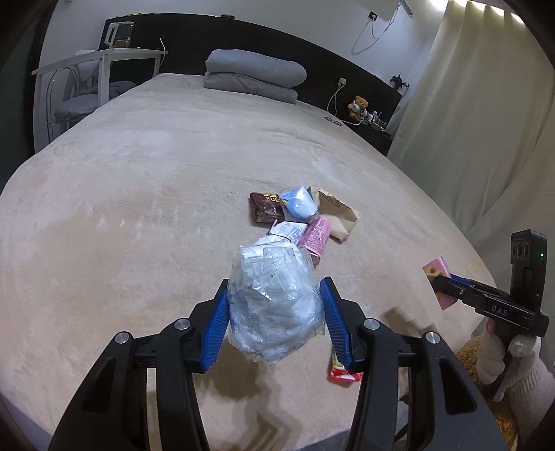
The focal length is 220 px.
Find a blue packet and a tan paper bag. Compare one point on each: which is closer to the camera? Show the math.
Blue packet: at (298, 203), depth ≈ 27.7 cm
Tan paper bag: at (336, 212), depth ≈ 31.1 cm
Compare the depths: 27.7 < 31.1
Closer: blue packet
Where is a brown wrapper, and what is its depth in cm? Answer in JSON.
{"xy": [265, 208], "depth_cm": 27.8}
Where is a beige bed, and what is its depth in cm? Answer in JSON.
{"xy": [156, 180], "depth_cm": 26.6}
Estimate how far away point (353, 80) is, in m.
1.59
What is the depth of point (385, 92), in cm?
172.8
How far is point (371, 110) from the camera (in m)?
1.85
